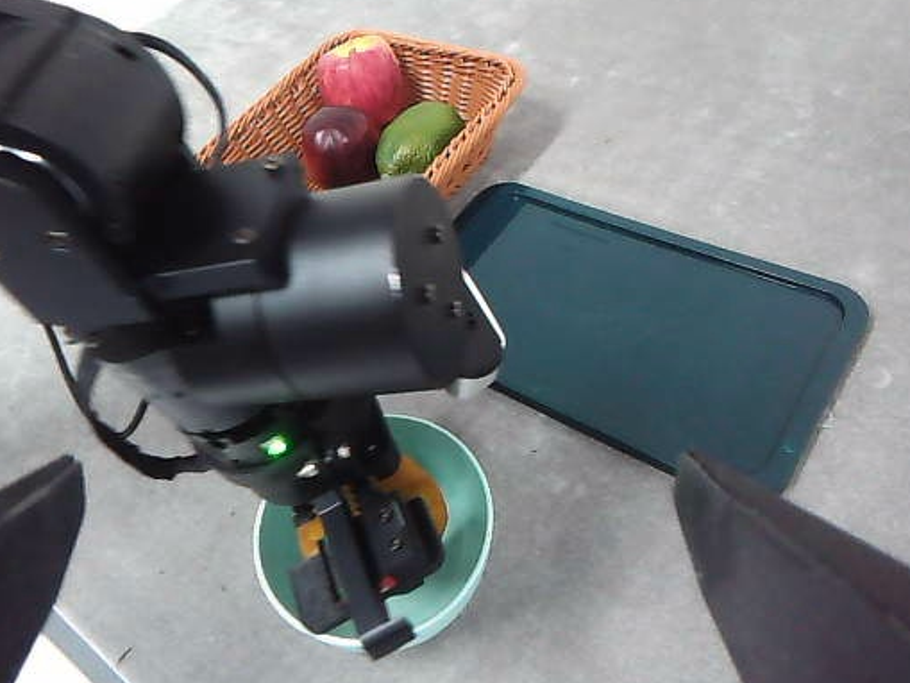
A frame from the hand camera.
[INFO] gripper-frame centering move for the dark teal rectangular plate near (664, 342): 0.172 meters to the right, then 0.137 meters down
